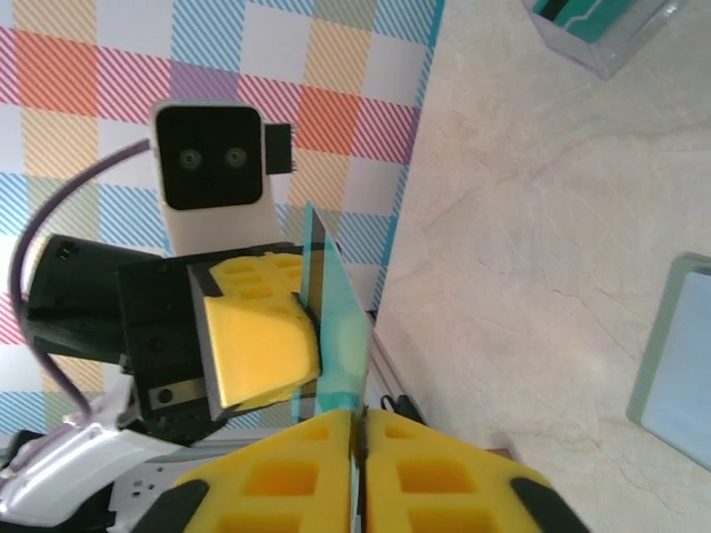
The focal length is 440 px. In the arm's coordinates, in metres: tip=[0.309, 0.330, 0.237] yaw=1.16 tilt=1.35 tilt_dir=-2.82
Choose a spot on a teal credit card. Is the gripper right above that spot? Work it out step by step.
Teal credit card: at (586, 19)
Going straight down, the gripper lands: right of the picture
Gap right in the picture ≈ -0.066 m
Gap up in the picture ≈ 0.268 m
Picture right, in the arm's axes = (cos(yaw), sin(yaw)) = (cos(1.16), sin(1.16)) = (0.399, 0.917)
Picture up, in the arm's axes = (-sin(yaw), cos(yaw)) = (-0.917, 0.399)
Move = gap right · picture right + gap up · picture up = -0.066 · (0.399, 0.917) + 0.268 · (-0.917, 0.399) = (-0.272, 0.046) m
New position = tip + move = (0.309, 0.330) + (-0.272, 0.046) = (0.037, 0.376) m
Length of the move = √((-0.272)² + 0.046²) = 0.276 m
Lined up (within 0.02 m)? 0.276 ≥ 0.02, so no
